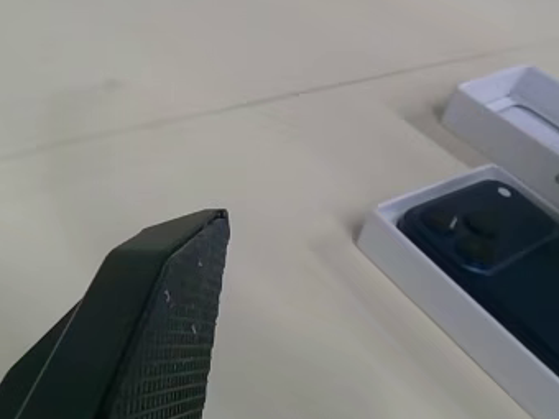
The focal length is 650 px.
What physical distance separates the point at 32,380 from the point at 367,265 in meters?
0.194

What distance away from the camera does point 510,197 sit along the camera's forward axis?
11.15 inches

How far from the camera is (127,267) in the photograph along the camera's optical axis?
0.078 meters

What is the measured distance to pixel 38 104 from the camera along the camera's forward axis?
28.0 cm

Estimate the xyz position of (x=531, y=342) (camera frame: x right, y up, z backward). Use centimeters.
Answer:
(8.9, -4.7, -22.1)

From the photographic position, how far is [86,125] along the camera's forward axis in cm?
27.7

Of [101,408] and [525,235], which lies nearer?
[101,408]

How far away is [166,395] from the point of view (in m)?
0.075

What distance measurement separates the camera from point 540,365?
215mm

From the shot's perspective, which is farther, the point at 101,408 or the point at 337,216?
the point at 337,216

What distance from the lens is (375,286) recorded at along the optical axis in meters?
0.243

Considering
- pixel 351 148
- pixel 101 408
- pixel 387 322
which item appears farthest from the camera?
pixel 351 148

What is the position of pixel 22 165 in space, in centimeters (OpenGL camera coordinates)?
(-9.5, 1.7, -25.1)

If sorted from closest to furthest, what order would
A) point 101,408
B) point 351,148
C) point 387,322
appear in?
point 101,408 → point 387,322 → point 351,148

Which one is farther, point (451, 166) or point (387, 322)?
point (451, 166)

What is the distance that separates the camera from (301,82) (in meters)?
0.346

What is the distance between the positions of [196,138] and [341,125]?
0.077m

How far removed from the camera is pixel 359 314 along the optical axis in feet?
0.762

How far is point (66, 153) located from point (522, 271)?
184 millimetres

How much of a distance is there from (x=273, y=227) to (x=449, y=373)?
8.6cm

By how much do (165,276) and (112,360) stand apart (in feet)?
0.044

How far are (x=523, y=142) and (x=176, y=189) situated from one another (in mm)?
185

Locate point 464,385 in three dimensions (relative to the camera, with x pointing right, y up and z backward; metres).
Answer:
(0.063, -0.060, -0.217)
